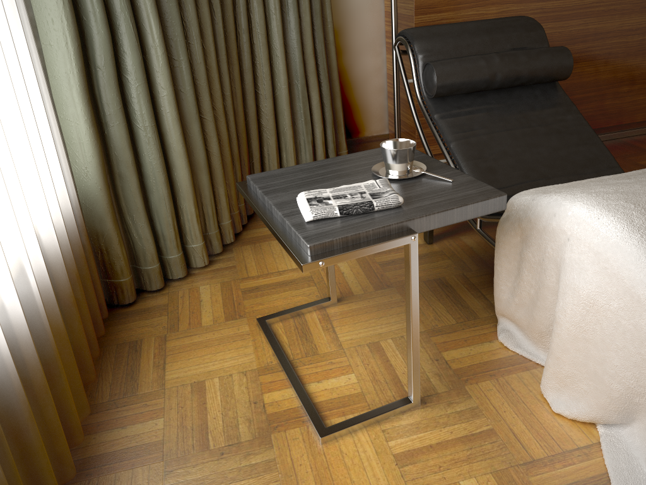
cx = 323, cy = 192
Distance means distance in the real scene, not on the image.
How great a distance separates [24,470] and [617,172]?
1.89 metres

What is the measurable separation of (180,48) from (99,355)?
3.44 feet

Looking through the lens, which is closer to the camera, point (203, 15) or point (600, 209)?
point (600, 209)

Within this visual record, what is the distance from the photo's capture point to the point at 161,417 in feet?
4.78

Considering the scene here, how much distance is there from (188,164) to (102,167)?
328 millimetres

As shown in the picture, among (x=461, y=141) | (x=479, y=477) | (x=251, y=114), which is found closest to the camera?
(x=479, y=477)

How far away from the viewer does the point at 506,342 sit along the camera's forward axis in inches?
63.0

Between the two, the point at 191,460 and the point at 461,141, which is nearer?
the point at 191,460

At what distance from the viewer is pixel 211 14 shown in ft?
7.01

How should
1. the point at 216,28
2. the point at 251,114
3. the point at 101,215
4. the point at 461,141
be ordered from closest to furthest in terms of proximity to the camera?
the point at 101,215 < the point at 461,141 < the point at 216,28 < the point at 251,114

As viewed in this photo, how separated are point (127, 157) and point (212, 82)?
488 millimetres

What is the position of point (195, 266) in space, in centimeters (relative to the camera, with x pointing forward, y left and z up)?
(214, 49, -28)

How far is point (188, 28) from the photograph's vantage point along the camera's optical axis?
200 cm

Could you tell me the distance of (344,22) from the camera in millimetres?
3029

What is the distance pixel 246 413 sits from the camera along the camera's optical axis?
1449mm

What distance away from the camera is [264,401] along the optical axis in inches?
58.4

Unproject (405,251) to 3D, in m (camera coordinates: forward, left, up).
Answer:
(1.27, -0.19, -0.13)

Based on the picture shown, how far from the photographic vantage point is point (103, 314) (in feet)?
6.00

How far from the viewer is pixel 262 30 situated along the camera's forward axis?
2.42 m

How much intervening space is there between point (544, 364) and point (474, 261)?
1.92ft

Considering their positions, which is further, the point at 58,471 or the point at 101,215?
the point at 101,215

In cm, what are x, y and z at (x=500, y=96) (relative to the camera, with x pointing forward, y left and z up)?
(212, -67, 36)

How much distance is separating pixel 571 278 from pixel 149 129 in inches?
53.7
